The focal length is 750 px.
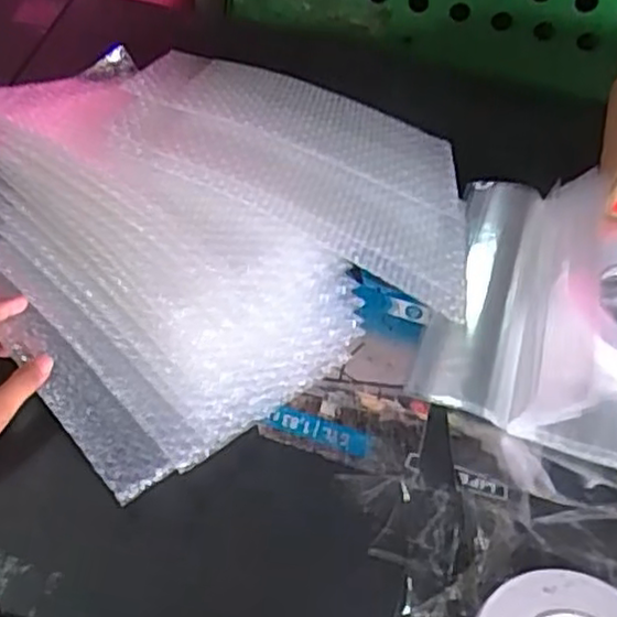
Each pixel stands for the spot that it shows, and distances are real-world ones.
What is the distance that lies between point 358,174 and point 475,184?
17.7cm

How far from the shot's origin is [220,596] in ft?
1.61

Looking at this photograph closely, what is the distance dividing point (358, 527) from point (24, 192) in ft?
1.20

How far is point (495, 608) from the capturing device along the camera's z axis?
0.51 m

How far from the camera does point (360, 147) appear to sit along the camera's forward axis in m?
0.68

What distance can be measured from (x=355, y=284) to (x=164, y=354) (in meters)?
0.19

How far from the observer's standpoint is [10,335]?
54.2cm

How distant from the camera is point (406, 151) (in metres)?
0.72

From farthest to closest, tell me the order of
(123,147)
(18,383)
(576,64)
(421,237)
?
(576,64) > (421,237) > (123,147) > (18,383)

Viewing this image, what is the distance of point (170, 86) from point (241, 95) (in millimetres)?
67

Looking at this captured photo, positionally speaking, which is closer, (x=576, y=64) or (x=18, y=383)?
(x=18, y=383)

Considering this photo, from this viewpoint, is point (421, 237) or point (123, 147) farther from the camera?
point (421, 237)

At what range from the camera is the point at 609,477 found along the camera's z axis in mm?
595

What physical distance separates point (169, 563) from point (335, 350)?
0.21 meters

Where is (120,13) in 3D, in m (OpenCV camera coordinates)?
(-0.223, -0.348, 0.880)

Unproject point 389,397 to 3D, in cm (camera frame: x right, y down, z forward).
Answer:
(6.2, 7.1, 60.6)

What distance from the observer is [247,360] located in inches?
21.29

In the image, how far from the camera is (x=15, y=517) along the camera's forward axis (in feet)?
1.60

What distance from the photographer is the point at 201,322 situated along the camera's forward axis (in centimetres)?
52.2

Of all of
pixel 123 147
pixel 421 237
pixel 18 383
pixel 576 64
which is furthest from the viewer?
pixel 576 64

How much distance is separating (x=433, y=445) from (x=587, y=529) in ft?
0.38

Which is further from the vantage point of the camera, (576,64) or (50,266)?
(576,64)

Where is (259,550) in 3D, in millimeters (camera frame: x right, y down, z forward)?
(-34, 167, 512)
